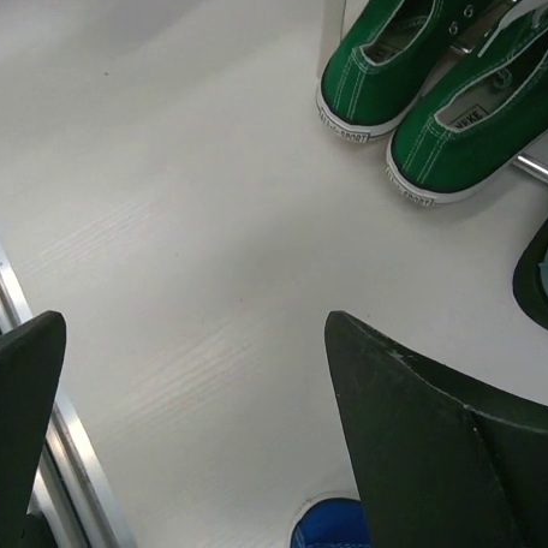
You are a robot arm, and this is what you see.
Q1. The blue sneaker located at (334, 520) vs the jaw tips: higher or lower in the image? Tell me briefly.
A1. The blue sneaker located at (334, 520) is lower in the image.

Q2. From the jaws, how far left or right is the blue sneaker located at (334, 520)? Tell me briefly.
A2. It comes to 0.08 m to the right.

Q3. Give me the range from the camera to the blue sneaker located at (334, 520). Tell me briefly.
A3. The blue sneaker located at (334, 520) sits about 0.26 m away.

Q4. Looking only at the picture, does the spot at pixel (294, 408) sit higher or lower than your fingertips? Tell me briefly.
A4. The spot at pixel (294, 408) is lower in the picture.

